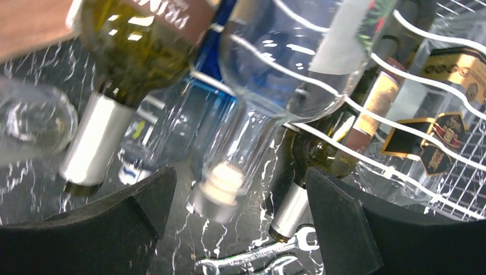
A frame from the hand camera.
**Measuring the gap starting at the gripper and ending at the wine bottle at (142, 34), which direction would the ruler point, from the camera's view, left or right?
A) left
B) right**
A)

**Suppose I mirror this picture across its vertical axis. Would the wooden board at (34, 28) then appear on the left or right?
A) left
B) right**
B)

